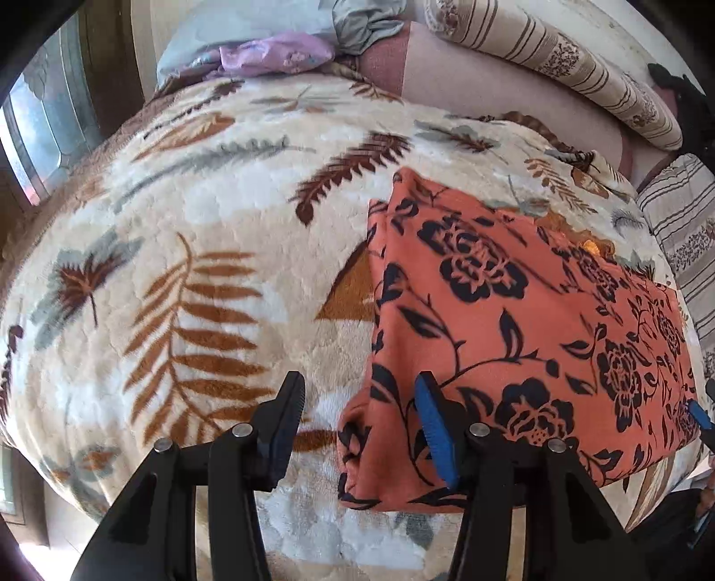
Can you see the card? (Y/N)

N

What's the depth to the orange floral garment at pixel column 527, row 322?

The camera is 5.9 inches from the orange floral garment at pixel column 527, row 322.

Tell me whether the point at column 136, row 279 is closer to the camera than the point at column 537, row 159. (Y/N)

Y

